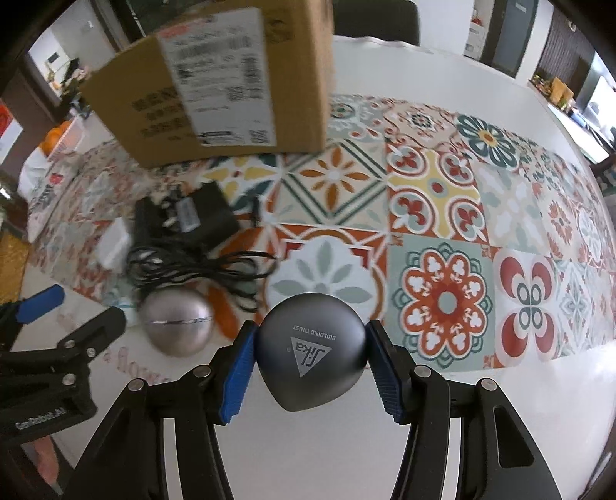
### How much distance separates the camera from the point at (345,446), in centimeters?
12.4 cm

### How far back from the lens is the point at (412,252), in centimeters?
16.3 cm

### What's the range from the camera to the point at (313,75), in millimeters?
121 mm

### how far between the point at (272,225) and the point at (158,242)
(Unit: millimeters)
95 mm

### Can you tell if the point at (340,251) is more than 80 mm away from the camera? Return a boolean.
true

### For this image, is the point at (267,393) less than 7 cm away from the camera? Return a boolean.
false

